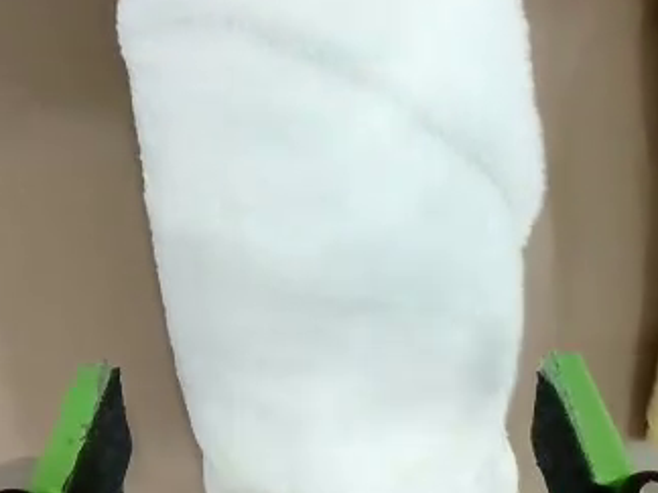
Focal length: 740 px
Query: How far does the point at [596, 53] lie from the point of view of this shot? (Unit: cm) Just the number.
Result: 23.6
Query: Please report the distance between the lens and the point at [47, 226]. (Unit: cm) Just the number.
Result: 17.8
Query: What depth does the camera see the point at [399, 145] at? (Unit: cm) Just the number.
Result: 13.4
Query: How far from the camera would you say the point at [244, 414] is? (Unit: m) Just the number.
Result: 0.152
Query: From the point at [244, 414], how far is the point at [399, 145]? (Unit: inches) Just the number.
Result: 2.6
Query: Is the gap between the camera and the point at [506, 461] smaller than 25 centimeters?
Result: yes
